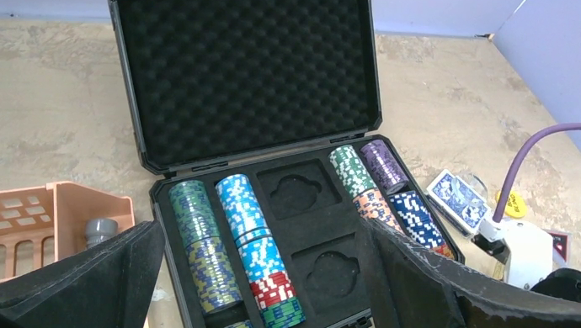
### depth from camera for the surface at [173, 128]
Estimated at 410 mm.

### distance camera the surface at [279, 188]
452 mm from the camera.

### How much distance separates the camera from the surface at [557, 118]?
Roughly 803 mm.

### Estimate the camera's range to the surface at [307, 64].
I'd estimate 485 mm.

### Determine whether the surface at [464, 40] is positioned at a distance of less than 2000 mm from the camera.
yep

